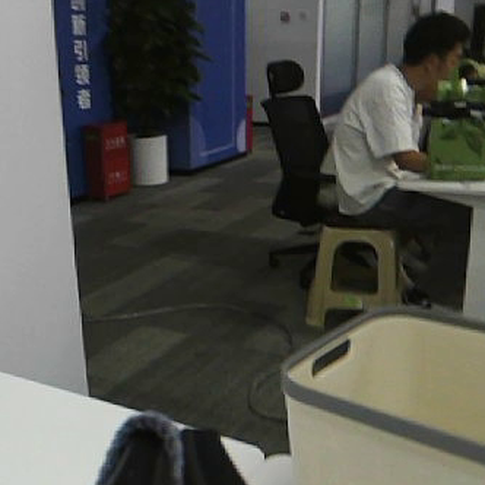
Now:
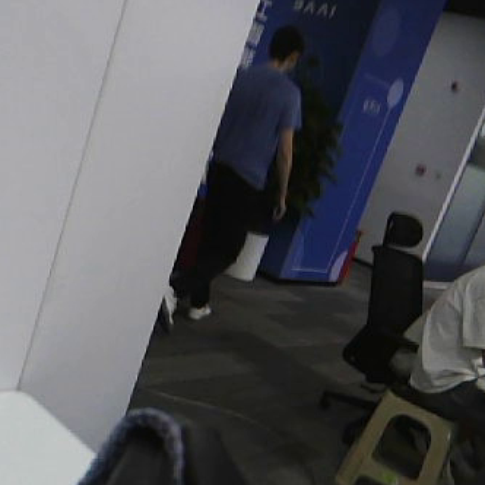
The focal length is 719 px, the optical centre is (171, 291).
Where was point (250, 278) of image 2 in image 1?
[164, 180]
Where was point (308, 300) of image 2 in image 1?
[226, 178]
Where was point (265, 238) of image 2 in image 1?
[163, 138]
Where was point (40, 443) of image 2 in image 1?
[4, 402]
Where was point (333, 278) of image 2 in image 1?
[242, 148]
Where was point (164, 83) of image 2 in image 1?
out of view
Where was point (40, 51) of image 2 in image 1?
out of view
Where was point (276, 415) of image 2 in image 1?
[235, 293]
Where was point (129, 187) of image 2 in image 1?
out of view
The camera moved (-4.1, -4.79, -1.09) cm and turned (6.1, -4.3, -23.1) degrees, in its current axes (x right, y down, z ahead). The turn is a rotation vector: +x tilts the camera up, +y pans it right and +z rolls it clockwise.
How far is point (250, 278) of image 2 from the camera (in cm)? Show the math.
Same point in image 1: (164, 180)
Lens distortion: small
Corrected for the turn = (164, 180) rotated by (-6.1, 4.3, 23.1) degrees = (245, 272)
Parallax in y = 272 - 278 = -6 px, too small to triangulate
Estimated depth: about 614.7 cm
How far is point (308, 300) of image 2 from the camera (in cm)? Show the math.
Same point in image 1: (226, 178)
Lens distortion: small
Corrected for the turn = (226, 178) rotated by (-6.1, 4.3, 23.1) degrees = (303, 294)
Parallax in y = 294 - 300 = -6 px, too small to triangulate
Estimated depth: about 607.8 cm
